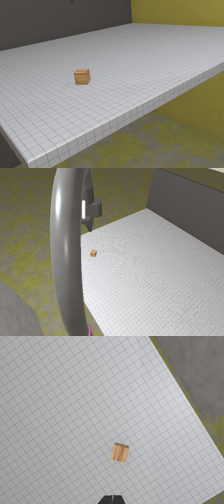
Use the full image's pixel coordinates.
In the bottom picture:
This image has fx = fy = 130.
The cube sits 15.5 centimetres from the gripper's fingertips.
